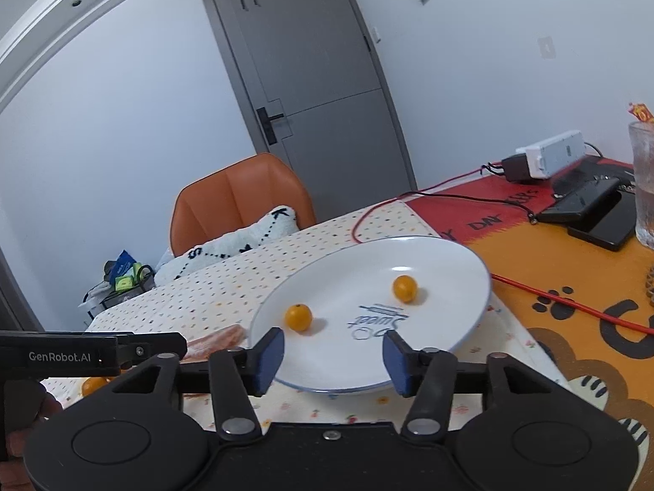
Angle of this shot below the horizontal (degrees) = 21
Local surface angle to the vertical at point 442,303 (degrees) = 70
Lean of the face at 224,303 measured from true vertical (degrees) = 90
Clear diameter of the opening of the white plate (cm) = 19.0
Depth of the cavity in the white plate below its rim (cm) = 3.3
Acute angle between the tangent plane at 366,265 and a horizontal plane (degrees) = 43
